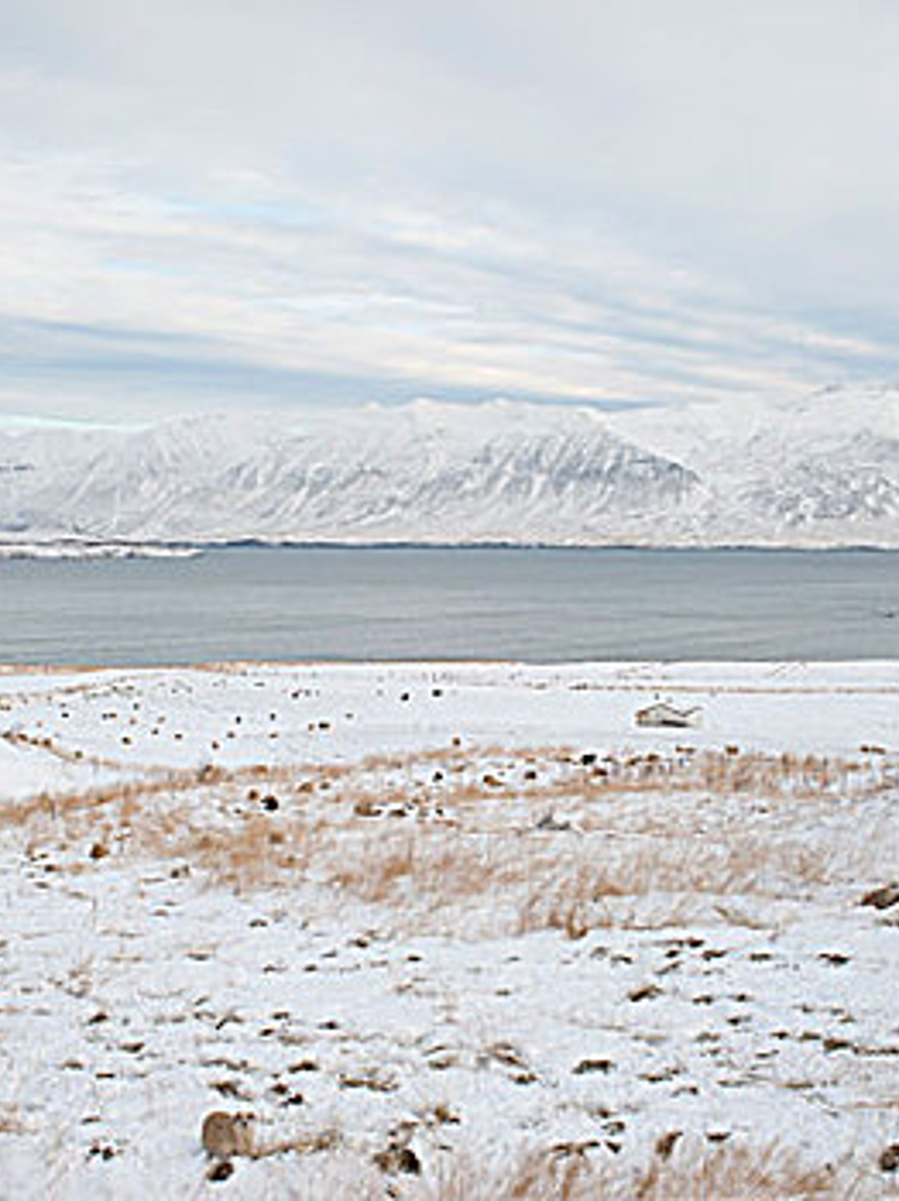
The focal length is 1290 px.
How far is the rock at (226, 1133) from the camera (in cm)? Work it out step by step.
Endpoints: (199, 1135), (253, 1135)
Real size ≈ 24.2 cm
Size in pixels = 253 - 199 = 54 px
Distance = focal length · real size / size in pixels = 1290 · 24.2 / 54 = 578.1 cm
